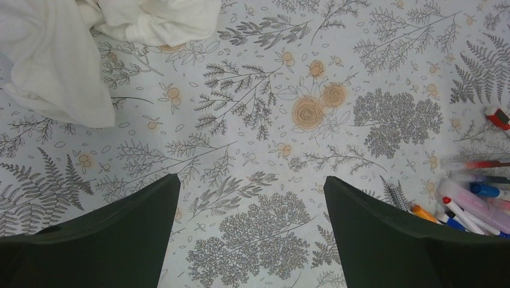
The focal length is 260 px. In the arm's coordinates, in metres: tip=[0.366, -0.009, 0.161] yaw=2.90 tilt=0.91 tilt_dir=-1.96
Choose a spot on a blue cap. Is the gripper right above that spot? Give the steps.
Blue cap: pixel (482, 190)
Spot straight below the gripper: (230, 166)
Error right in the image ≈ 0.336 m
Error up in the image ≈ -0.035 m
Image right, in the arm's axes = (cos(yaw), sin(yaw)) = (cos(2.90), sin(2.90)) = (-0.971, 0.239)
Image up, in the arm's axes = (-sin(yaw), cos(yaw)) = (-0.239, -0.971)
Move = error right × image right + error up × image up = 0.336 × (-0.971, 0.239) + (-0.035) × (-0.239, -0.971) = (-0.318, 0.114) m
New position = tip + move = (0.366, -0.009) + (-0.318, 0.114) = (0.048, 0.105) m
Distance to move = √((-0.318)² + 0.114²) = 0.338 m
Lined up (within 0.02 m)? 0.338 ≥ 0.02, so no
